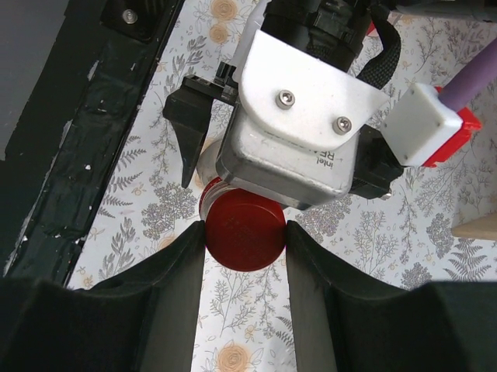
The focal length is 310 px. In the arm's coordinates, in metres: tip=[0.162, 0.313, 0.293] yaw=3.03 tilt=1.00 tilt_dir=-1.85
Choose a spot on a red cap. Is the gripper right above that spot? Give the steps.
Red cap: at (245, 235)
Going straight down, the gripper lands at: (245, 228)
Error right in the picture ~ -0.003 m
Error up in the picture ~ -0.002 m
Picture right, in the arm's axes = (cos(yaw), sin(yaw)) = (cos(3.03), sin(3.03)) = (-0.994, 0.111)
Picture up, in the arm's axes = (-sin(yaw), cos(yaw)) = (-0.111, -0.994)
Move = error right * picture right + error up * picture up = -0.003 * (-0.994, 0.111) + (-0.002) * (-0.111, -0.994) = (0.003, 0.002) m
Goal = tip + move = (0.162, 0.313) + (0.003, 0.002) = (0.165, 0.315) m
Distance to move = sqrt(0.003**2 + 0.002**2) = 0.004 m
Lined up (within 0.02 m)? 0.004 < 0.02, so yes
